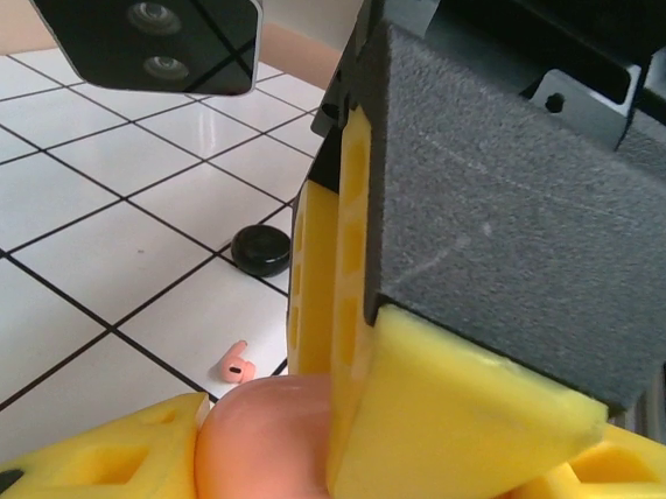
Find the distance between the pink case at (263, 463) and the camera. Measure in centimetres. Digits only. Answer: 7.4
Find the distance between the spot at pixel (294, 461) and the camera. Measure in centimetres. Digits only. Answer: 7.4
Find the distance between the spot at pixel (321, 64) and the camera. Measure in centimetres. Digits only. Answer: 73.9
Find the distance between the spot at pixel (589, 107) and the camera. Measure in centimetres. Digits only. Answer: 7.0
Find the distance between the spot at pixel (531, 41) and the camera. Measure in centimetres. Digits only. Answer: 7.6
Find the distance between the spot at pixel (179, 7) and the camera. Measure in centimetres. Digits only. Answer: 9.0
